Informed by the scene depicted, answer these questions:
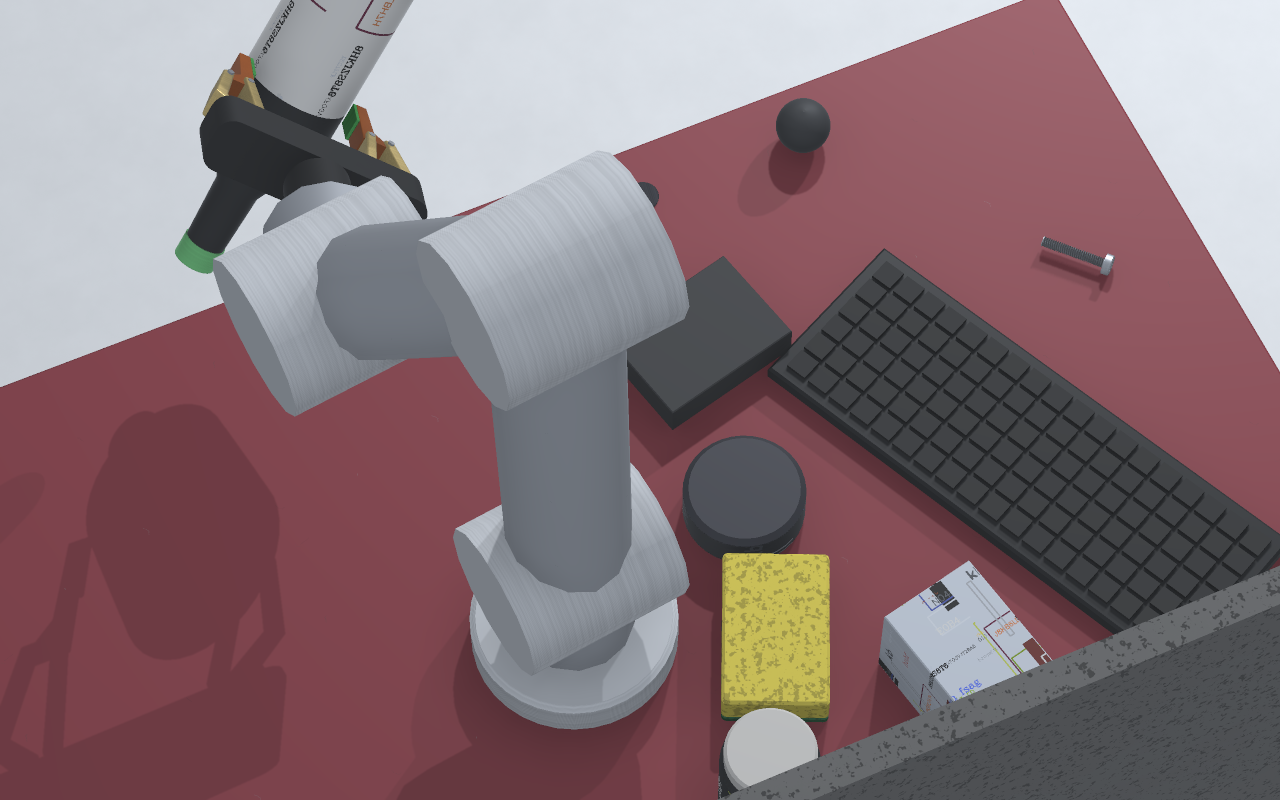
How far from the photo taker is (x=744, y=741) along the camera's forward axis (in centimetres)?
232.8

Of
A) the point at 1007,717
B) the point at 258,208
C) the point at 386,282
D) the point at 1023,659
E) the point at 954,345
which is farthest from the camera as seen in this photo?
the point at 258,208

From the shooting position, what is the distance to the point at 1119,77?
12.013 ft

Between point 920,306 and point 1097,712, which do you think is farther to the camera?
point 920,306

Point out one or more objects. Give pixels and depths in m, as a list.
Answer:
- bottle (300, 89): 2.424 m
- bolt (1081, 254): 2.608 m

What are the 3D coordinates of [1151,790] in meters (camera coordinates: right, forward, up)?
(0.299, 2.127, -0.228)

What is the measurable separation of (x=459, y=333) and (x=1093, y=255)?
69.7 centimetres

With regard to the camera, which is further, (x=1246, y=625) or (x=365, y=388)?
(x=365, y=388)

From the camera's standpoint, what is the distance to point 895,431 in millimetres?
2534

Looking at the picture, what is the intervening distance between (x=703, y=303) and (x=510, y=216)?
0.56 m

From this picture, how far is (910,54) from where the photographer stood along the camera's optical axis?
2.70 metres

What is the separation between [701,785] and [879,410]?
0.988ft

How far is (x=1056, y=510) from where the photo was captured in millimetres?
2505

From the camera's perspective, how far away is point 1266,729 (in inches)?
83.51

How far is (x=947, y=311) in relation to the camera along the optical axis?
2.58m

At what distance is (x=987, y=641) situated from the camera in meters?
2.39

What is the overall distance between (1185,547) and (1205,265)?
0.23m

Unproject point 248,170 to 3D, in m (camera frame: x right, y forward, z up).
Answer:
(-0.250, 2.331, 0.147)
